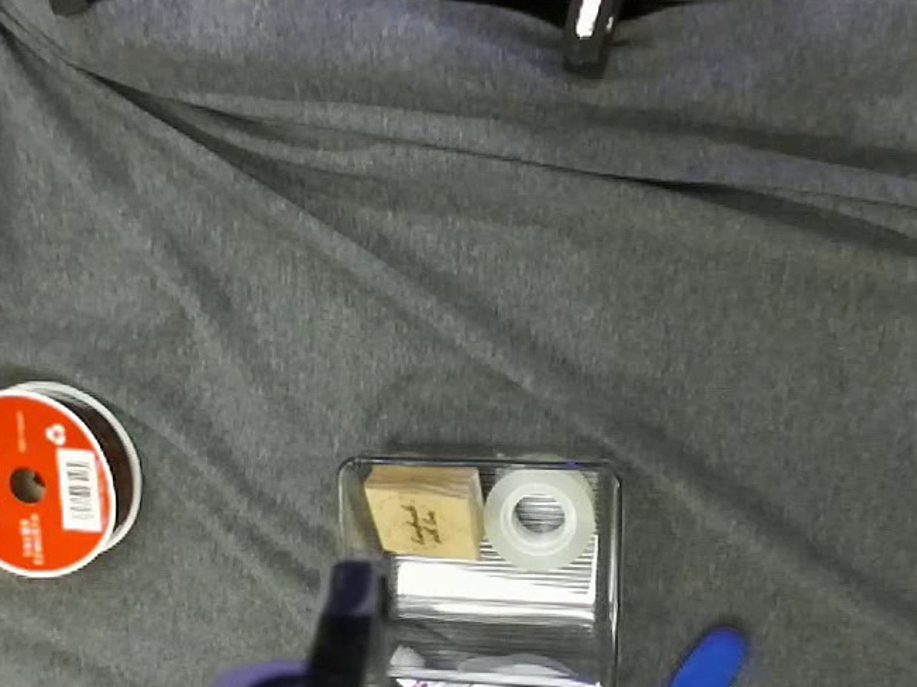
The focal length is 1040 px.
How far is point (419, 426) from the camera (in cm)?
51.9
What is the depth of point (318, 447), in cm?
53.2
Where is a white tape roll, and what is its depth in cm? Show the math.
Position in the image: (538, 549)
Edge pixels: (486, 520), (594, 520)
Size in the image = 594 − 486 = 108 px
Physical size ≈ 5.3 cm
Distance from the camera = focal length × physical size / size in the image = 1040 × 5.3 / 108 = 51.0 cm
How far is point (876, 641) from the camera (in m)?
0.512
